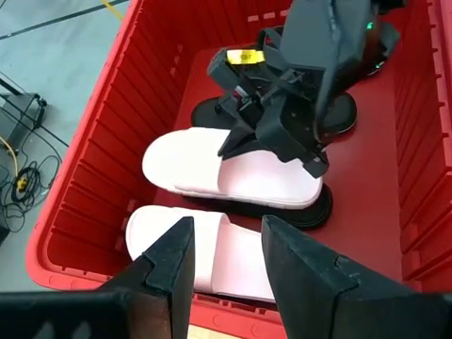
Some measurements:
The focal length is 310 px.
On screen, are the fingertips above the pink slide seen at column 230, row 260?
yes
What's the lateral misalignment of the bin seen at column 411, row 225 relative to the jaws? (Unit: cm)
23.7 centimetres to the right
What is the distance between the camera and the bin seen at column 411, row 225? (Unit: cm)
35.3 centimetres
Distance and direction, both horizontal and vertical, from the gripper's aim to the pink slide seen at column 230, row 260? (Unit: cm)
2.6 centimetres to the right, then 17.6 centimetres down
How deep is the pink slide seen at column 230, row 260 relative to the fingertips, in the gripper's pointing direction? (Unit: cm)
22.1 centimetres
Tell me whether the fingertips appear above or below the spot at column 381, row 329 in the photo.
above
